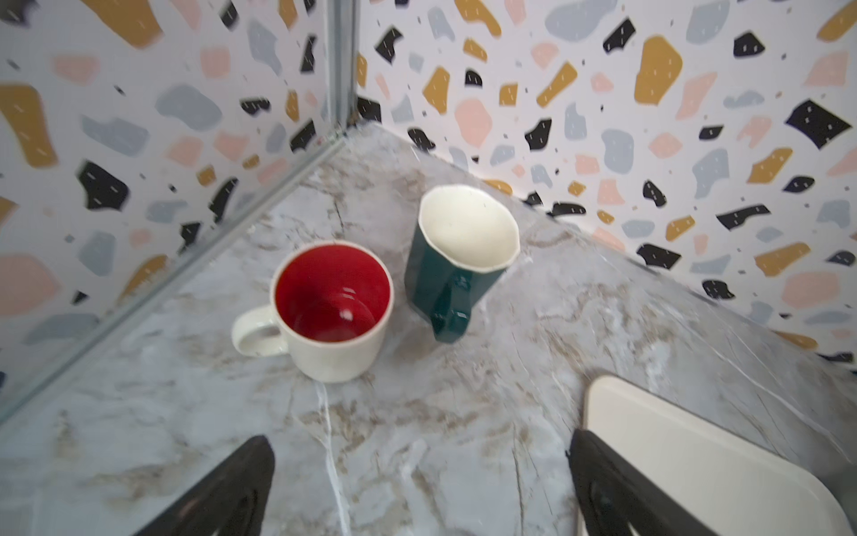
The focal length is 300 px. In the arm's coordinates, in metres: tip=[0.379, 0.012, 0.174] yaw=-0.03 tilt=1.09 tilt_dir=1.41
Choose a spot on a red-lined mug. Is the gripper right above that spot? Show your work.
Red-lined mug: pixel (328, 311)
Spot straight below the gripper: (371, 480)
Offset right in the picture ≈ -0.052 m
Offset up in the picture ≈ 0.122 m
Picture right, in the arm's axes = (cos(yaw), sin(yaw)) = (cos(-0.03), sin(-0.03)) = (1.000, -0.030)
Picture up, in the arm's axes = (-sin(yaw), cos(yaw)) = (0.030, 1.000)
Move = offset right * picture right + offset up * picture up = -0.052 * (1.000, -0.030) + 0.122 * (0.030, 1.000) = (-0.048, 0.124) m
Goal = tip + move = (0.379, 0.012) + (-0.048, 0.124) = (0.331, 0.136) m
Length of the move = sqrt((-0.048)^2 + 0.124^2) = 0.133 m
Lined up (within 0.02 m)? 0.133 >= 0.02, so no
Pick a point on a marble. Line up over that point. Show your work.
Marble: pixel (426, 447)
Spot straight below the gripper: (371, 480)
Offset right in the picture ≈ 0.043 m
Offset up in the picture ≈ 0.021 m
Picture right, in the arm's axes = (cos(yaw), sin(yaw)) = (cos(-0.03), sin(-0.03)) = (1.000, -0.030)
Picture up, in the arm's axes = (-sin(yaw), cos(yaw)) = (0.030, 1.000)
Move = offset right * picture right + offset up * picture up = 0.043 * (1.000, -0.030) + 0.021 * (0.030, 1.000) = (0.044, 0.020) m
Goal = tip + move = (0.379, 0.012) + (0.044, 0.020) = (0.423, 0.032) m
Length of the move = sqrt(0.044^2 + 0.020^2) = 0.048 m
Lined up before the move (within 0.02 m)? 0.048 >= 0.02, so no
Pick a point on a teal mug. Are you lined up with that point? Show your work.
Teal mug: pixel (462, 216)
Spot straight below the gripper: (371, 480)
Offset right in the picture ≈ 0.055 m
Offset up in the picture ≈ 0.183 m
Picture right, in the arm's axes = (cos(yaw), sin(yaw)) = (cos(-0.03), sin(-0.03)) = (1.000, -0.030)
Picture up, in the arm's axes = (-sin(yaw), cos(yaw)) = (0.030, 1.000)
Move = offset right * picture right + offset up * picture up = 0.055 * (1.000, -0.030) + 0.183 * (0.030, 1.000) = (0.060, 0.181) m
Goal = tip + move = (0.379, 0.012) + (0.060, 0.181) = (0.439, 0.193) m
Length of the move = sqrt(0.060^2 + 0.181^2) = 0.191 m
Lined up (within 0.02 m)? 0.191 >= 0.02, so no
